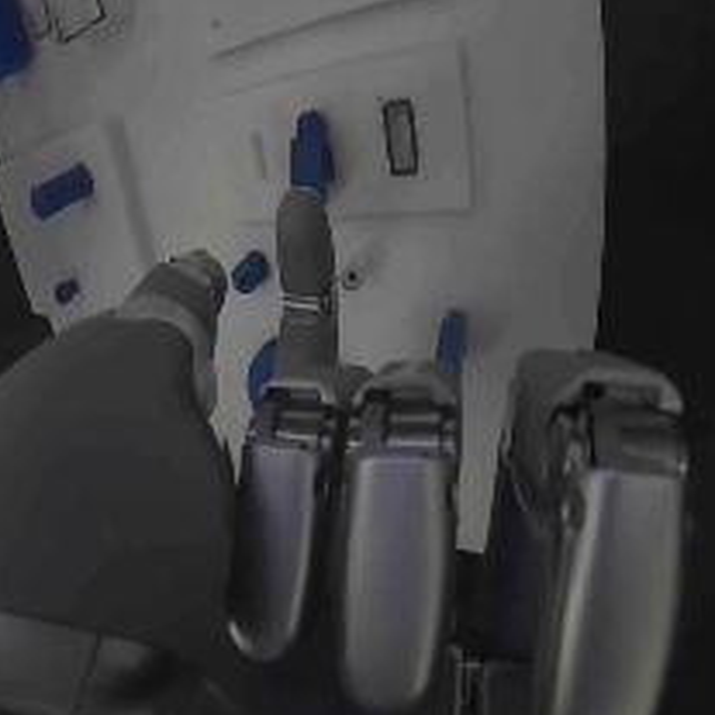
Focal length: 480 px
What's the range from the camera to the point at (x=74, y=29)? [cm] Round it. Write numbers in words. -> seventeen centimetres
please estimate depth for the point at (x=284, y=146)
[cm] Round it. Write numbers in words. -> eighteen centimetres
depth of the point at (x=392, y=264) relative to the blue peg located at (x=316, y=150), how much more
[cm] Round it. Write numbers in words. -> four centimetres
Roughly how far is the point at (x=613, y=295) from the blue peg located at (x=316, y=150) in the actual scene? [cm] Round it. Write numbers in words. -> twelve centimetres
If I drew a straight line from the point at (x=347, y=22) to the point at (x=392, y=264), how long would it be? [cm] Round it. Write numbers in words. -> eight centimetres
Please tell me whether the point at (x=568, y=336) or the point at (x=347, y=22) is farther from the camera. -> the point at (x=568, y=336)
